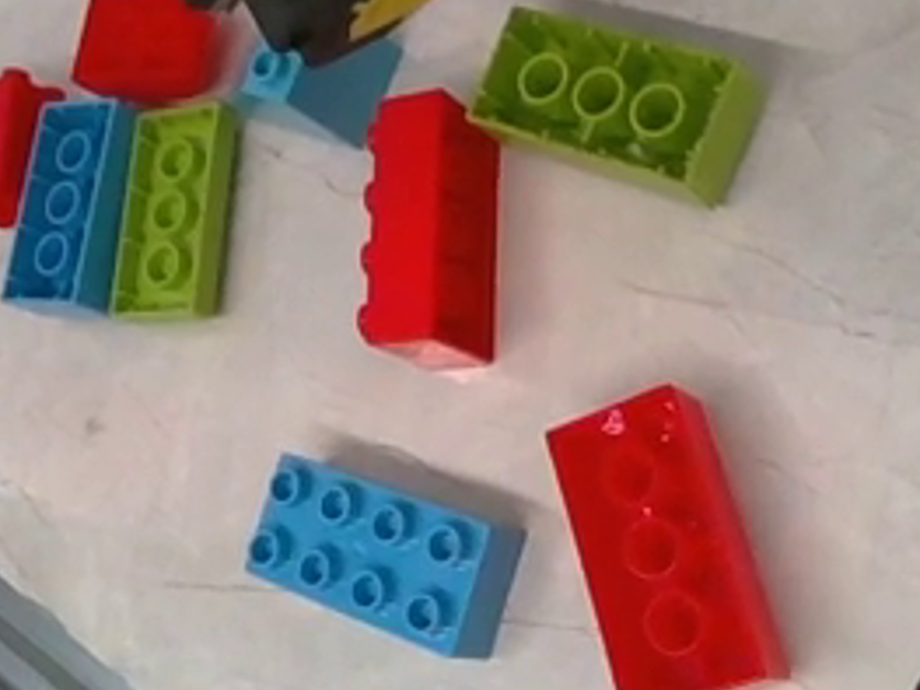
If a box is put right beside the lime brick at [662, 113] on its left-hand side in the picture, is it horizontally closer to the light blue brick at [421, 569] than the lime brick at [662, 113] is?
yes
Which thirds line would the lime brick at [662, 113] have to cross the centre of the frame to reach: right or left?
left
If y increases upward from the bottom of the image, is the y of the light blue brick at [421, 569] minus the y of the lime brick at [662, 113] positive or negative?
negative
